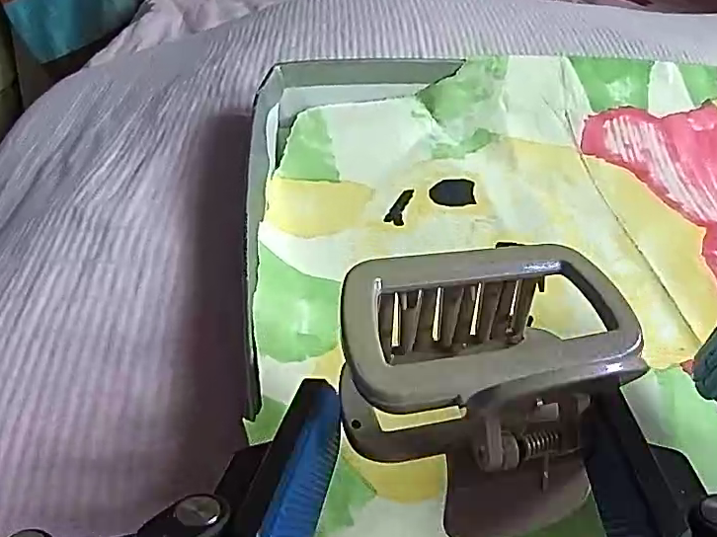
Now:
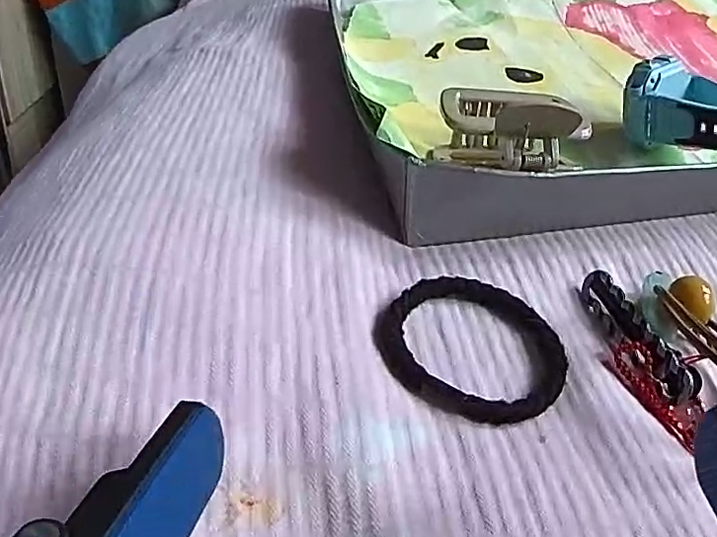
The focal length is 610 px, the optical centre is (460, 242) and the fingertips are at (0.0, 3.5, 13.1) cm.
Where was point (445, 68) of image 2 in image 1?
[411, 245]
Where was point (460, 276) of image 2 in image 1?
out of view
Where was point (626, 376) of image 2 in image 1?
out of view
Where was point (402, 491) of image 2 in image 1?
out of view
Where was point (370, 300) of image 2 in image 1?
out of view
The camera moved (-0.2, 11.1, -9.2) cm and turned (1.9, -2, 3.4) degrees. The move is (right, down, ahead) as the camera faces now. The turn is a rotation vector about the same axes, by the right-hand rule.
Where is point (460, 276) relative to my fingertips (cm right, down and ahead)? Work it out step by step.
In image 1: out of view, so can't triangulate
Depth by eye ≈ 21.0 cm
Right of the camera = (x − centre x) × depth / focal length = (460 − 460) × 21.0 / 610 = 0.0 cm
Down from the camera = (y − centre y) × depth / focal length = (276 − 242) × 21.0 / 610 = 1.2 cm
Offset = (right, down, depth) − fingertips = (0.0, 1.2, 21.0) − (0.0, 3.5, 13.1) = (0.0, -2.3, 7.9) cm
Is that point where the fingertips would close? no
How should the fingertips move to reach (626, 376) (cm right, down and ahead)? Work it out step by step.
In image 1: out of view, so can't triangulate
Depth by eye ≈ 18.6 cm
Right of the camera ≈ 5.3 cm
Down from the camera ≈ 4.3 cm
Offset = (right, down, depth) − fingertips = (5.3, 4.3, 18.6) − (0.0, 3.5, 13.1) = (5.3, 0.8, 5.5) cm
Is that point where the fingertips would close? no
